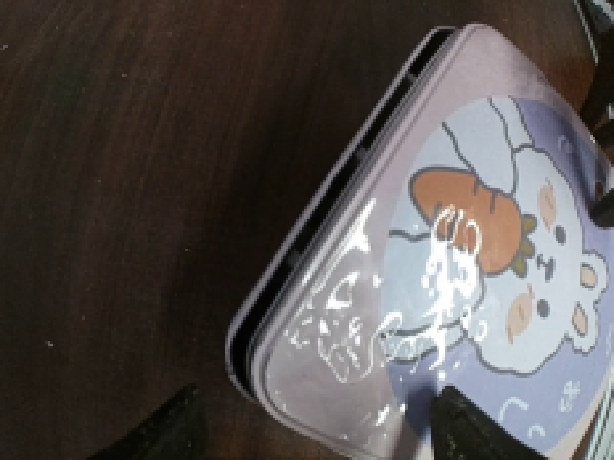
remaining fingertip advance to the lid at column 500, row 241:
0.027m
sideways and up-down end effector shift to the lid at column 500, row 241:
Right: 0.062m / up: 0.046m
